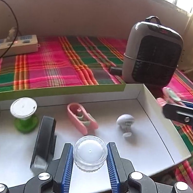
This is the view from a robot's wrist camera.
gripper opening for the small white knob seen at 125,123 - 2.2 centimetres
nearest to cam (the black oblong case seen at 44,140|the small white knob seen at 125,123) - the black oblong case
